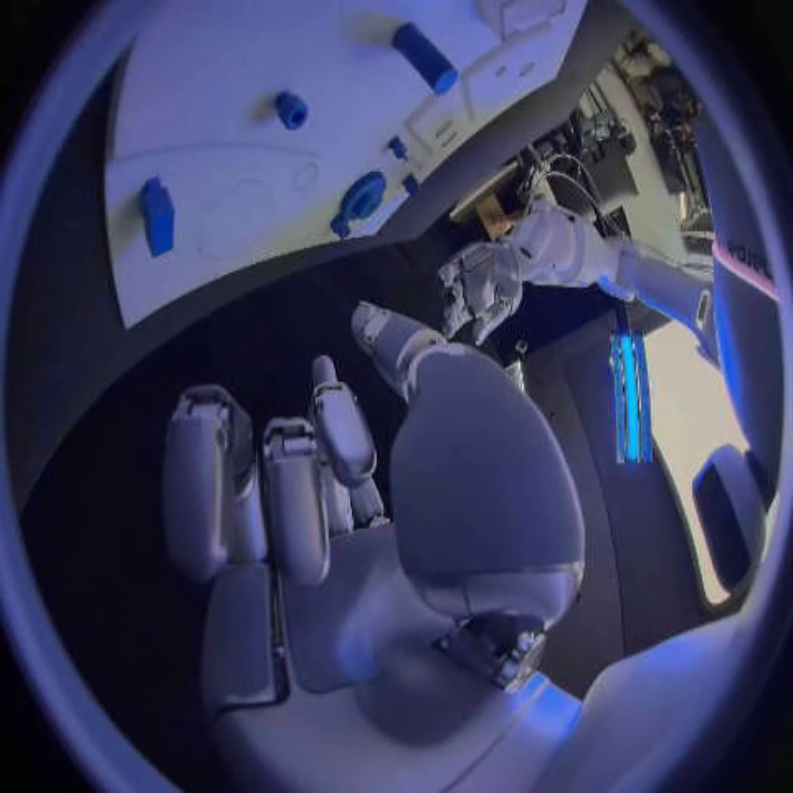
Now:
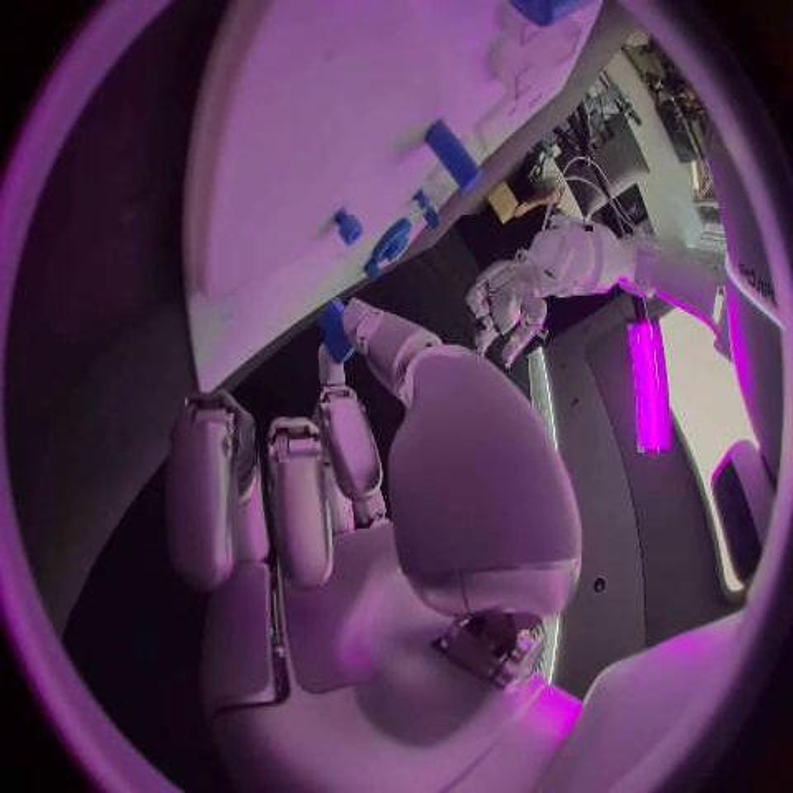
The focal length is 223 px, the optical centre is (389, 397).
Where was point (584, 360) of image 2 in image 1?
[561, 377]
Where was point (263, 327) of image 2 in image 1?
[201, 253]
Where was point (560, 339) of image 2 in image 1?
[537, 355]
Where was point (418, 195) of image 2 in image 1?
[394, 143]
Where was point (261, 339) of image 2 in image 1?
[201, 272]
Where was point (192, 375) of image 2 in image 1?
[110, 286]
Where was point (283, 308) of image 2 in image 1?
[226, 234]
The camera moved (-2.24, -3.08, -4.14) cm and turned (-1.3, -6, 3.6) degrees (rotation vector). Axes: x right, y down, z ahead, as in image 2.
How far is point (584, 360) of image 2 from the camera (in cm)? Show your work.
Match in image 1: (561, 377)
Lens distortion: too large to triangulate
Estimated depth ≈ 176.8 cm
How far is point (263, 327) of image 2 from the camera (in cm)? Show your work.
Match in image 1: (201, 253)
Lens distortion: too large to triangulate
Estimated depth ≈ 16.7 cm
